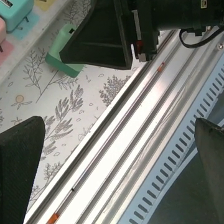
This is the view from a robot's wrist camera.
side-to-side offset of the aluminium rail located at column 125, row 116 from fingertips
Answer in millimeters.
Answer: 9 millimeters to the right to line up with the aluminium rail located at column 125, row 116.
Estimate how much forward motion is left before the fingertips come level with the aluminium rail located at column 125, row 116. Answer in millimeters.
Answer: Around 106 millimeters to go.
